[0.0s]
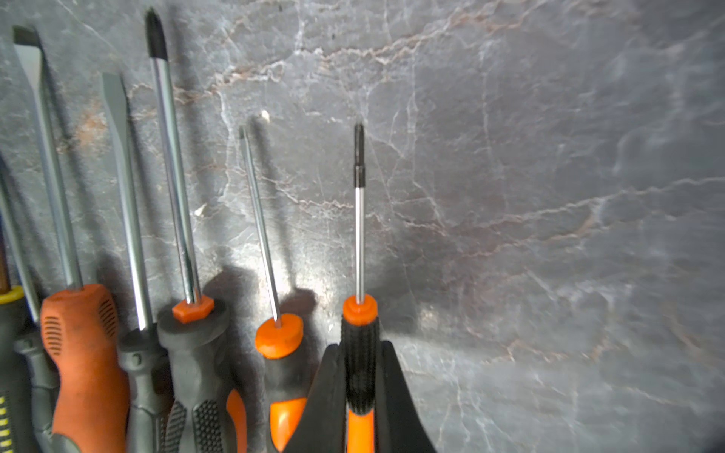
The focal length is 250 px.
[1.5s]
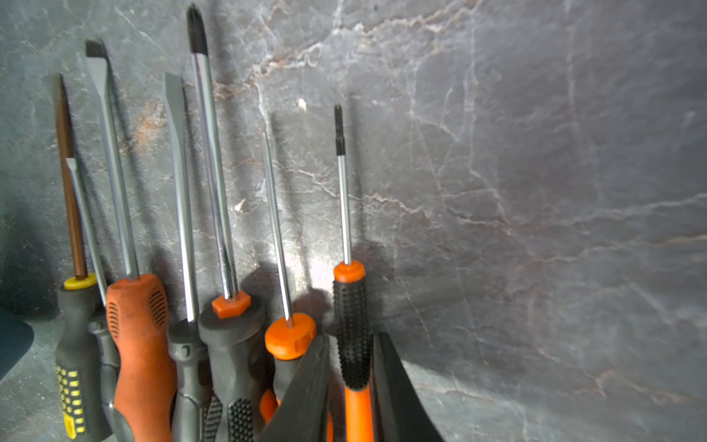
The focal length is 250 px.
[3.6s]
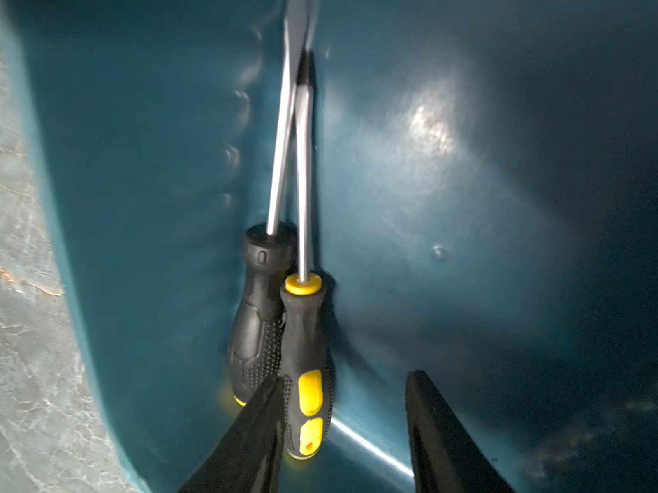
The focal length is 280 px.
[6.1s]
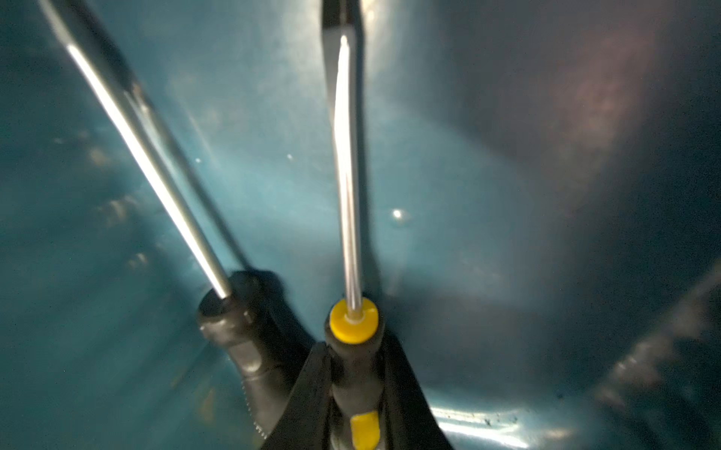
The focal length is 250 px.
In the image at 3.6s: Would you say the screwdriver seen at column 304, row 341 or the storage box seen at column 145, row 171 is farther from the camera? screwdriver
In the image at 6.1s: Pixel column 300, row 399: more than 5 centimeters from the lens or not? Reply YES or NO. YES
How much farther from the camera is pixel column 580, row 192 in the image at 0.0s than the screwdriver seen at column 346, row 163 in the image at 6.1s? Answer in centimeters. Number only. 2.5
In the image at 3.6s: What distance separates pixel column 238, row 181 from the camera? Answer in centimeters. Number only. 10.3
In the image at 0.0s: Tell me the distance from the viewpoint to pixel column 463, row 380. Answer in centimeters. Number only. 10.9
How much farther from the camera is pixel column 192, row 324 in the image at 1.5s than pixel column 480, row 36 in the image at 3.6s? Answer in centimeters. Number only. 4.5
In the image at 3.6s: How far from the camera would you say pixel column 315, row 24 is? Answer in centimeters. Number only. 7.9
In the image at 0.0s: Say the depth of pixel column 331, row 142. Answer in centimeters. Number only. 9.4
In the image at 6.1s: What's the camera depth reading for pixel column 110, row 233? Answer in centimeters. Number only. 7.5
